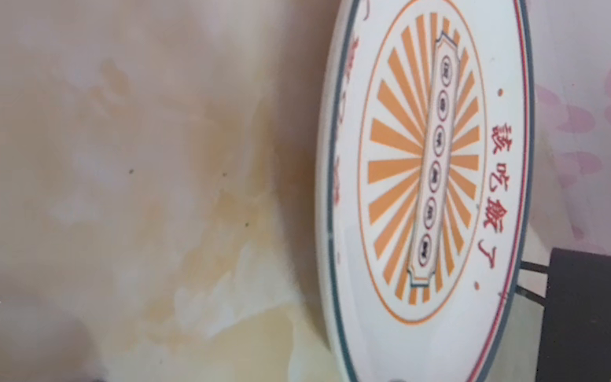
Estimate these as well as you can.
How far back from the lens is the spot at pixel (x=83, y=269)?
about 9 cm

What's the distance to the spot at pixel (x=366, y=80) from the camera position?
about 16 cm

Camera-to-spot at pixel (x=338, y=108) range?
about 12 cm

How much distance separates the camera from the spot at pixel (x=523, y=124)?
about 26 cm

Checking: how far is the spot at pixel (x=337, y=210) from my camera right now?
about 15 cm

